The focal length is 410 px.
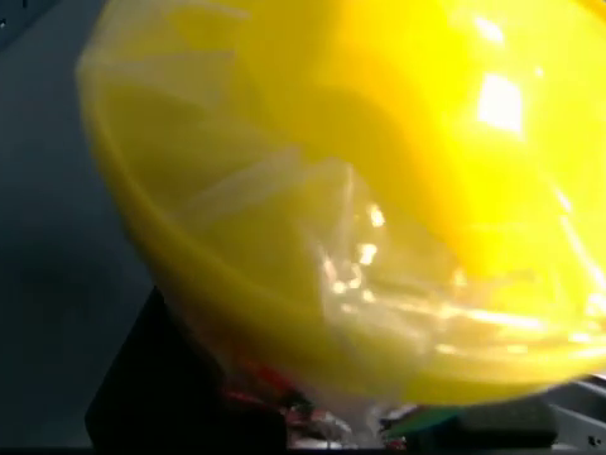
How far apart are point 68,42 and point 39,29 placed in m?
0.026

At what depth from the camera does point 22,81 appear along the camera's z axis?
27.5cm

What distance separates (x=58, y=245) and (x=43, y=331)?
0.049 m

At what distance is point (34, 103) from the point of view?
10.60 inches

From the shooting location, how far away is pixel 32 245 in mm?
224

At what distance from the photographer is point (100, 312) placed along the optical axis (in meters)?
0.219

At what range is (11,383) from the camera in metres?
0.194

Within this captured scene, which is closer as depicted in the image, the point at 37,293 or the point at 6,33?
the point at 37,293

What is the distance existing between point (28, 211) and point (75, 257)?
4.1 centimetres

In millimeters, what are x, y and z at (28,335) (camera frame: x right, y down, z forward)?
(-144, 57, 205)

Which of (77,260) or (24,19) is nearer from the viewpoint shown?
(77,260)

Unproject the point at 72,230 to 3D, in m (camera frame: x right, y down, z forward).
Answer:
(-0.136, 0.002, 0.234)

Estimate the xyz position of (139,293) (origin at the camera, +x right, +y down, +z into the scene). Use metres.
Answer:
(-0.093, 0.038, 0.229)

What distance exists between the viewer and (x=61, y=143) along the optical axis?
259 mm

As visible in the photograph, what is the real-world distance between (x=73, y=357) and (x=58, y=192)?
0.100 metres

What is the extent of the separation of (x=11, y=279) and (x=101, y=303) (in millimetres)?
51

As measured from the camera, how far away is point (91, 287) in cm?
22.4

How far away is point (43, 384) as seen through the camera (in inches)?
7.76

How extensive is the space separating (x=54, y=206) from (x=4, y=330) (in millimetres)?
75

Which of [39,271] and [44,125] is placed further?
[44,125]

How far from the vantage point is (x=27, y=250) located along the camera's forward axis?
8.77 inches
